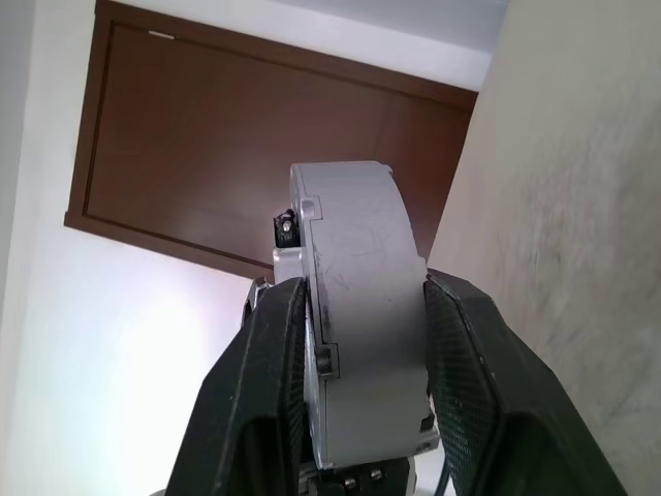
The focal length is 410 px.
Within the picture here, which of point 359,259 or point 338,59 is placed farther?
point 338,59

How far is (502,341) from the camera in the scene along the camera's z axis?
0.069 meters

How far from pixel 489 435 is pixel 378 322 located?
0.034 m

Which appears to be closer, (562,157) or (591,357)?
(591,357)

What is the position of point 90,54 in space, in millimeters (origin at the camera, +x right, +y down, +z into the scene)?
(-666, -552, 1133)

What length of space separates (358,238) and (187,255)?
1.309 metres

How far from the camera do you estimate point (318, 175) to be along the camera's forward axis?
4.39 inches

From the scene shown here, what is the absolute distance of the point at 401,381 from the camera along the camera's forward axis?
0.095 m

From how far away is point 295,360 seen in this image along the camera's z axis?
0.072 m

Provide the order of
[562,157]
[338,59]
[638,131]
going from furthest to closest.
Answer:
[338,59] → [562,157] → [638,131]

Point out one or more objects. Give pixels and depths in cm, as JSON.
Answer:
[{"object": "thick grey drum", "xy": [362, 342], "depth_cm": 9.1}]

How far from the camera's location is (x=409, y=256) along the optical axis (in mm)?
96

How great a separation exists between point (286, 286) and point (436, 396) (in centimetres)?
3.8

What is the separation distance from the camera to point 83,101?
1.181 m

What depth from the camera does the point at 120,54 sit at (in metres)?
1.126

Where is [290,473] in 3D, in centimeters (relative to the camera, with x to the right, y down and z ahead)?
(-0.6, 3.6, 6.5)

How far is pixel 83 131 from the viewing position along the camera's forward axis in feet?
3.978
